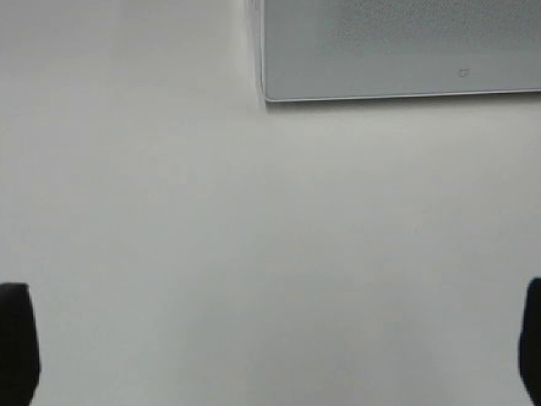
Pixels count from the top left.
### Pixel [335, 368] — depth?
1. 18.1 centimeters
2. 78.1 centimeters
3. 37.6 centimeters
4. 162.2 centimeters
3.

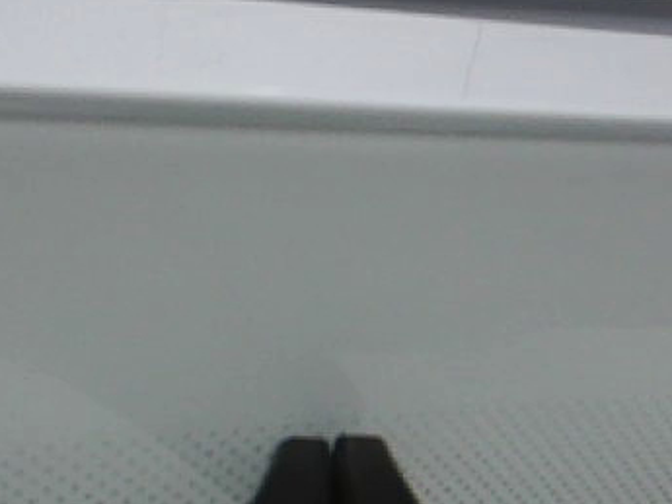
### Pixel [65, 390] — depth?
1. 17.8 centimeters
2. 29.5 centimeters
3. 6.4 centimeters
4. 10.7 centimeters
4.

